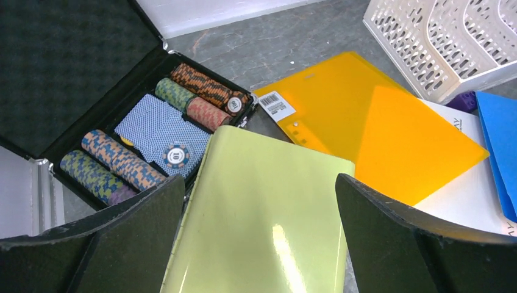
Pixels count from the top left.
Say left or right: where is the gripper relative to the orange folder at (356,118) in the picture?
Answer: Left.
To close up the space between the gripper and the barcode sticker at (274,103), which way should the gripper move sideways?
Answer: Right.
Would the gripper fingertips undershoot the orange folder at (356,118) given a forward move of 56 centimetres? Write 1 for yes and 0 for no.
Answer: 0
